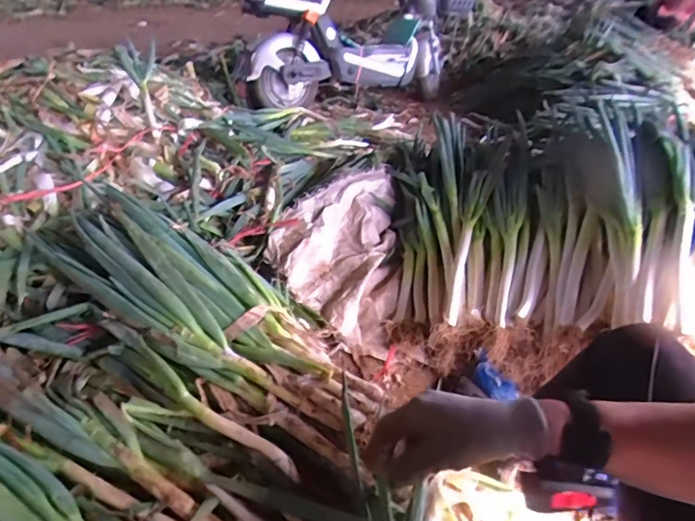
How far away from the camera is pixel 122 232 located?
40.01 inches

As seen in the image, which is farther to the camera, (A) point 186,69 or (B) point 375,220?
(A) point 186,69

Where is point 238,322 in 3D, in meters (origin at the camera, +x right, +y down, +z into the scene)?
(-0.220, 0.126, 0.870)

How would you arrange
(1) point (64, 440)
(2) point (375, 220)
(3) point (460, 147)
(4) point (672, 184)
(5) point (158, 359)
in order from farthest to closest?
(3) point (460, 147)
(2) point (375, 220)
(4) point (672, 184)
(5) point (158, 359)
(1) point (64, 440)

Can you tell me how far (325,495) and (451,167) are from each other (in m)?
1.073

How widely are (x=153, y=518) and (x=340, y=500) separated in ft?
0.932

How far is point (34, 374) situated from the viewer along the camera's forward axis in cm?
80.0

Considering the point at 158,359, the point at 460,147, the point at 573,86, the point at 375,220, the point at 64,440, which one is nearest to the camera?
the point at 64,440

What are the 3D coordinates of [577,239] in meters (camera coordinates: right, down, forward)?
(0.621, -0.057, 1.162)

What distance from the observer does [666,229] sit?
0.978 m

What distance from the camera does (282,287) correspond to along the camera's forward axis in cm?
108.6

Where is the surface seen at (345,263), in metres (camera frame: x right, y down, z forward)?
(-0.005, 0.009, 1.231)

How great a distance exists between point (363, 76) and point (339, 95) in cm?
18.2

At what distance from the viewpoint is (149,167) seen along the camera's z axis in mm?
1318

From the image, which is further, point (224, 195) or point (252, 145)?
point (252, 145)

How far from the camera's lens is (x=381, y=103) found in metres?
2.674

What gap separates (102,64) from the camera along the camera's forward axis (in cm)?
158.2

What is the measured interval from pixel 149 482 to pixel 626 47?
271.1 centimetres

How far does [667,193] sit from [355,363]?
2.749 ft

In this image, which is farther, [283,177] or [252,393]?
[283,177]

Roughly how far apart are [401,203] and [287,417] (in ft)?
2.697

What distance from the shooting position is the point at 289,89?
2.099 metres

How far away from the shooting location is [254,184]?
145.2cm
